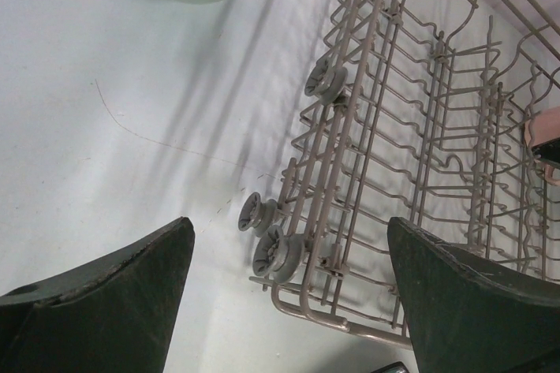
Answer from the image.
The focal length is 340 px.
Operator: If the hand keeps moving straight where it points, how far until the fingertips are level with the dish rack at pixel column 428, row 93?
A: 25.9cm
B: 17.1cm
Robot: A
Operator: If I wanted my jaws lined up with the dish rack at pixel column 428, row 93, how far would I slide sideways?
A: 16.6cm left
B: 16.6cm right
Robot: B
